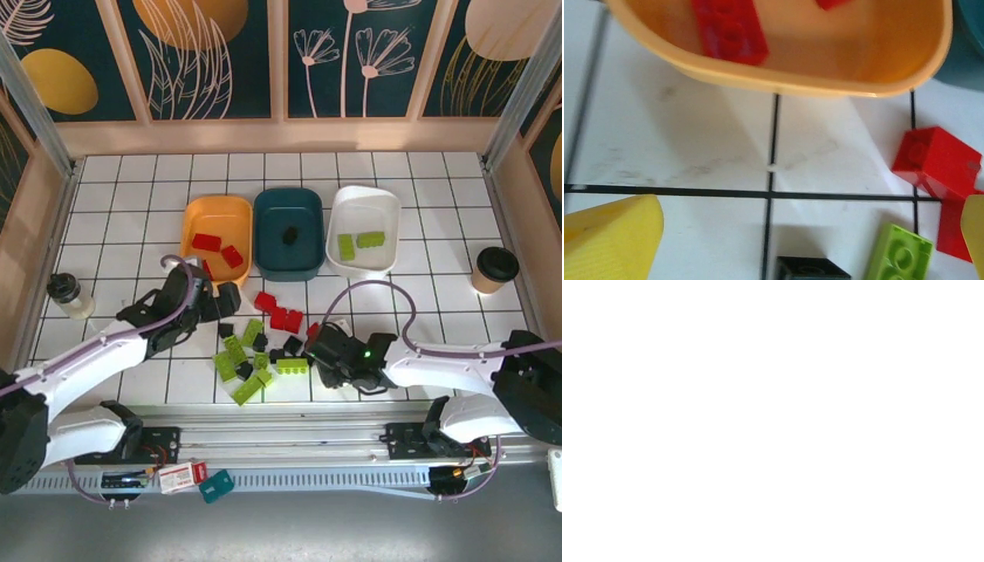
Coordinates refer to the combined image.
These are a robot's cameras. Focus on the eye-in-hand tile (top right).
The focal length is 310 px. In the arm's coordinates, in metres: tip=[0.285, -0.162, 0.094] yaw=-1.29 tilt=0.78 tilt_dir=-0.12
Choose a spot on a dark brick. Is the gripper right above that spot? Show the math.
Dark brick: pixel (812, 270)
Where the gripper would land: (756, 194)
Error right in the picture ≈ 0.025 m
Error up in the picture ≈ -0.036 m
Picture right, in the arm's axes = (cos(yaw), sin(yaw)) = (cos(-1.29), sin(-1.29)) = (0.277, -0.961)
Picture up, in the arm's axes = (-sin(yaw), cos(yaw)) = (0.961, 0.277)
Move = error right · picture right + error up · picture up = 0.025 · (0.277, -0.961) + (-0.036) · (0.961, 0.277) = (-0.028, -0.034) m
Target = tip + move = (0.285, -0.162) + (-0.028, -0.034) = (0.257, -0.196) m
Distance to move = √((-0.028)² + (-0.034)²) = 0.044 m
Lined up (within 0.02 m)? 0.044 ≥ 0.02, so no
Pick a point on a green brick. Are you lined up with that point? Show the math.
Green brick: pixel (897, 255)
Where the gripper would land: (756, 194)
Error right in the picture ≈ 0.083 m
Error up in the picture ≈ -0.036 m
Picture right, in the arm's axes = (cos(yaw), sin(yaw)) = (cos(-1.29), sin(-1.29)) = (0.277, -0.961)
Picture up, in the arm's axes = (-sin(yaw), cos(yaw)) = (0.961, 0.277)
Move = error right · picture right + error up · picture up = 0.083 · (0.277, -0.961) + (-0.036) · (0.961, 0.277) = (-0.012, -0.090) m
Target = tip + move = (0.285, -0.162) + (-0.012, -0.090) = (0.273, -0.252) m
Distance to move = √((-0.012)² + (-0.090)²) = 0.091 m
Lined up (within 0.02 m)? 0.091 ≥ 0.02, so no
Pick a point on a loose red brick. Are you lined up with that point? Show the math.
Loose red brick: pixel (937, 160)
Where the gripper would land: (756, 194)
Error right in the picture ≈ 0.100 m
Error up in the picture ≈ 0.019 m
Picture right, in the arm's axes = (cos(yaw), sin(yaw)) = (cos(-1.29), sin(-1.29)) = (0.277, -0.961)
Picture up, in the arm's axes = (-sin(yaw), cos(yaw)) = (0.961, 0.277)
Move = error right · picture right + error up · picture up = 0.100 · (0.277, -0.961) + 0.019 · (0.961, 0.277) = (0.046, -0.091) m
Target = tip + move = (0.285, -0.162) + (0.046, -0.091) = (0.331, -0.253) m
Distance to move = √(0.046² + (-0.091)²) = 0.102 m
Lined up (within 0.02 m)? 0.102 ≥ 0.02, so no
